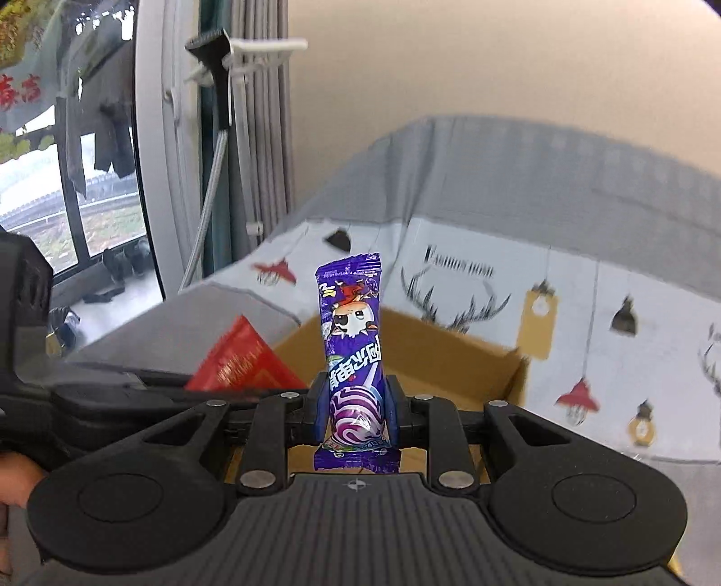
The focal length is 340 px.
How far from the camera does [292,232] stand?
24.90 inches

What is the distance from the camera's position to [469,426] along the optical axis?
87 mm

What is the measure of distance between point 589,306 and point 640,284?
0.393 ft

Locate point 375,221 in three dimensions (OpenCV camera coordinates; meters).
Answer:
(0.029, -0.168, 0.657)

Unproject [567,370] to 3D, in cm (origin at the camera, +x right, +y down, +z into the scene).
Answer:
(33.0, 10.3, 45.9)

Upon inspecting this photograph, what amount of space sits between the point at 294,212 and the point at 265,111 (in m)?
0.39

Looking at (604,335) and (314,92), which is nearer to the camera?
(604,335)

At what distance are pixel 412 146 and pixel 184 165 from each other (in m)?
0.69

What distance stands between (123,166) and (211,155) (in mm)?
1103

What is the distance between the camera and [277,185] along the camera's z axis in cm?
97.8

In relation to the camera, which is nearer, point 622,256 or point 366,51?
point 622,256

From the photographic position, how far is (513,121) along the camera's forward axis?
56.2cm

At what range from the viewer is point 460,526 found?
0.04 meters

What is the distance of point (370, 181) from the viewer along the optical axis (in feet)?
2.24

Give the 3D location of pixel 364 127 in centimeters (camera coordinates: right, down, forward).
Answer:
(1.0, -49.9, 84.9)

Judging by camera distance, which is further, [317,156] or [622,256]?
[317,156]

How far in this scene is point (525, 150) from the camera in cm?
54.6

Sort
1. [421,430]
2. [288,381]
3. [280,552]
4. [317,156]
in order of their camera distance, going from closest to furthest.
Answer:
[280,552] < [421,430] < [288,381] < [317,156]

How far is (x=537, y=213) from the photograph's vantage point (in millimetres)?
528

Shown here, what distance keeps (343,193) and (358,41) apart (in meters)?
0.50

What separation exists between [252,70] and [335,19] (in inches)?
14.58

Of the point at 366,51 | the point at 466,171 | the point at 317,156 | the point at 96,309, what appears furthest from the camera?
the point at 96,309

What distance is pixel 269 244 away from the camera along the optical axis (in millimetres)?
591
